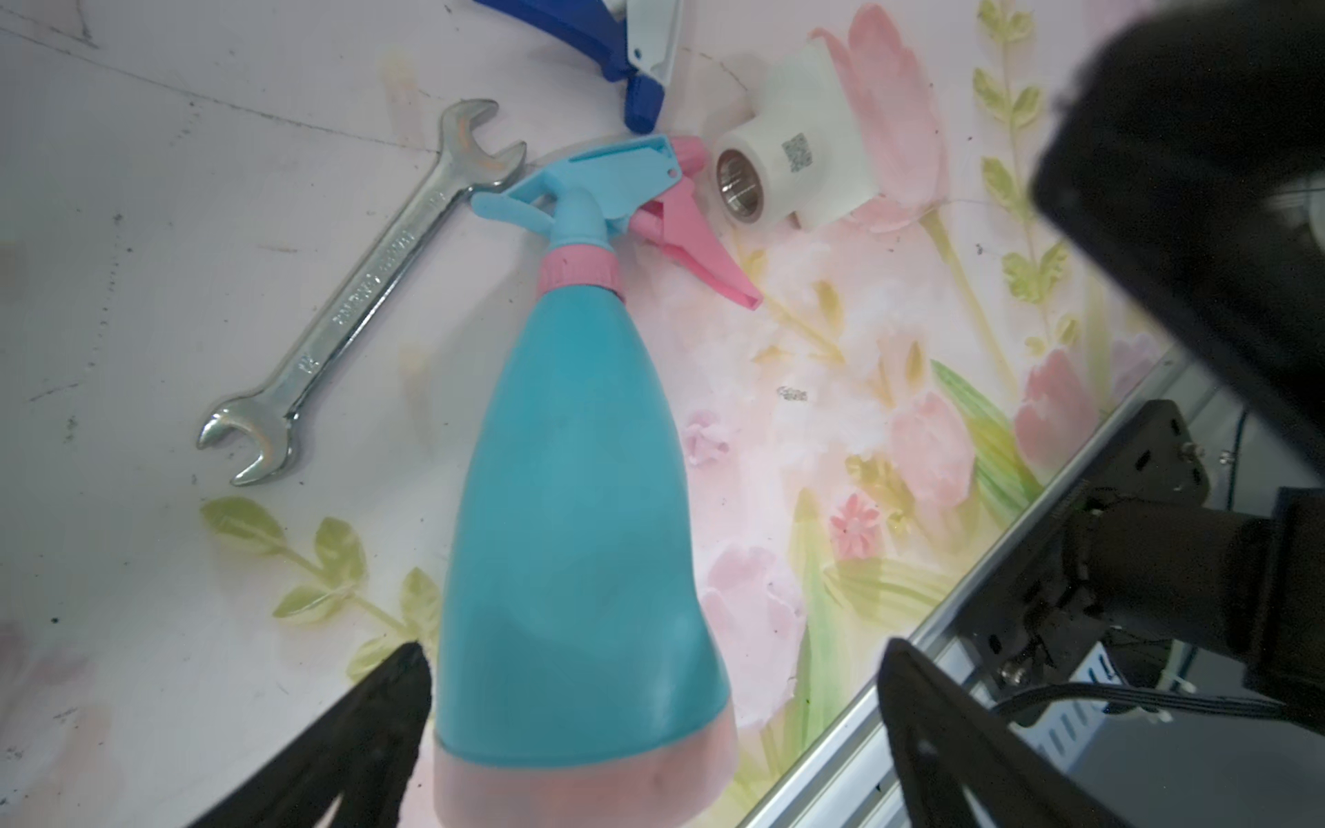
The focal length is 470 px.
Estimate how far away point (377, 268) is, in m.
0.17
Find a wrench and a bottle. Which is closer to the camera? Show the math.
Wrench: at (259, 412), depth ~ 15.5 cm
Bottle: at (586, 728), depth ~ 9.9 cm
Comparison: 9.9 < 15.5
Answer: bottle
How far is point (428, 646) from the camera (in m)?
0.17
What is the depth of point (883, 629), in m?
0.23
